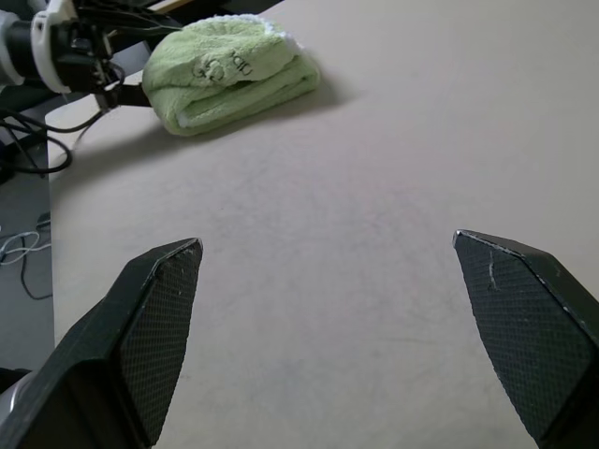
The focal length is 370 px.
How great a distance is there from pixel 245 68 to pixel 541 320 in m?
0.307

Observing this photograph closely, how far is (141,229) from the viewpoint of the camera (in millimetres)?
286

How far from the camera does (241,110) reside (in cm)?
35.4

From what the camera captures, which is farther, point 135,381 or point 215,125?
point 215,125

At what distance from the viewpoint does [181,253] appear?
8.6 centimetres

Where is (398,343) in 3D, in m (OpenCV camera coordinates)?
(0.047, 0.055, 0.169)

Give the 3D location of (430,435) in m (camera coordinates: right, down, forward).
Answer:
(0.052, 0.081, 0.140)

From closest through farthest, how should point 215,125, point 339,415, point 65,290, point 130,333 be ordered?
point 130,333, point 339,415, point 65,290, point 215,125

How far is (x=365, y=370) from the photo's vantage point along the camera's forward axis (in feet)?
0.541

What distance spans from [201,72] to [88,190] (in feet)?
0.514

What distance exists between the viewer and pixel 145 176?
0.340 meters

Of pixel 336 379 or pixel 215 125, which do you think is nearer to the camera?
pixel 336 379

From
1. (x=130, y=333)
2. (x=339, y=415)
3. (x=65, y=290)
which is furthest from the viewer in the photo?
(x=65, y=290)

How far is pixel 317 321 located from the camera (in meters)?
0.188

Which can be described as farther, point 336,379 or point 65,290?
point 65,290

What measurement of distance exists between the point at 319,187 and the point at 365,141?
0.194 feet

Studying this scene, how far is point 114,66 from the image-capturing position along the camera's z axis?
338 mm

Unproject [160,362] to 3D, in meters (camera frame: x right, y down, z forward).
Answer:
(-0.026, 0.027, 0.071)

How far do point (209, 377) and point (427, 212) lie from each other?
0.497ft

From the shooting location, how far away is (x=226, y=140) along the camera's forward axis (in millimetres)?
342

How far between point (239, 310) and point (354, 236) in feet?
0.260

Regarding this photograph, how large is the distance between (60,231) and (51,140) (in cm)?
17.9

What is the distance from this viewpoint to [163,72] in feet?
1.073
